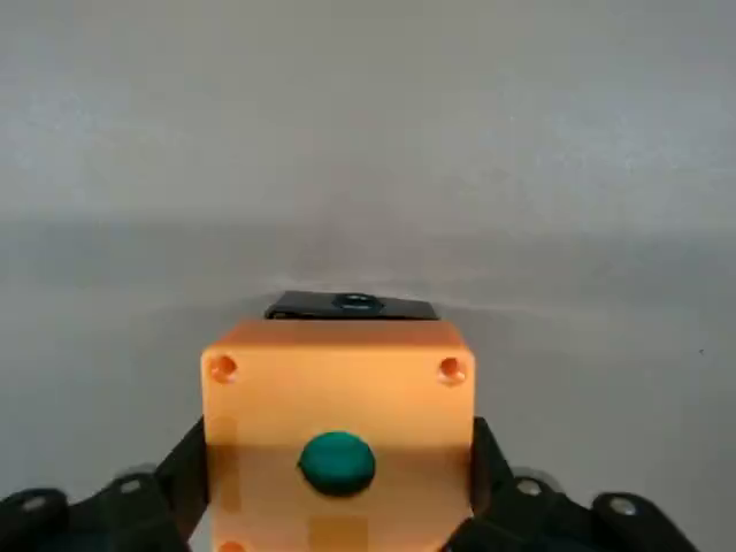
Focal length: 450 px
1. what sideways move puts the gripper in line with the orange box at (277, 403) (mm)? Tell me briefly.
Close to 17 mm left.
2. From the tips of the fingers, how far is it to the green button at (336, 464) (mm)? Tell me briefly.
Approximately 30 mm.
3. Work out how far the orange box at (277, 403) is from the camera's viewpoint. (Unit: mm) Tell me briefly.
Roughly 124 mm.
